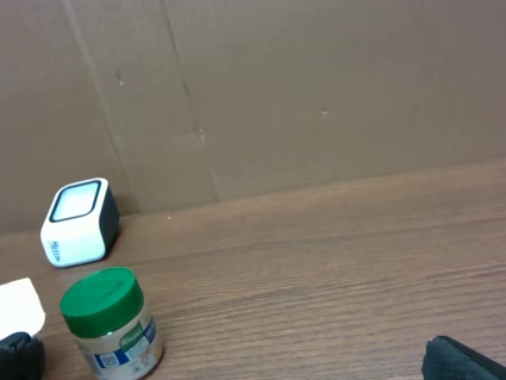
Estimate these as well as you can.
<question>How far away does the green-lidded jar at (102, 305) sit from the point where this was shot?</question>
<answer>0.306m.</answer>
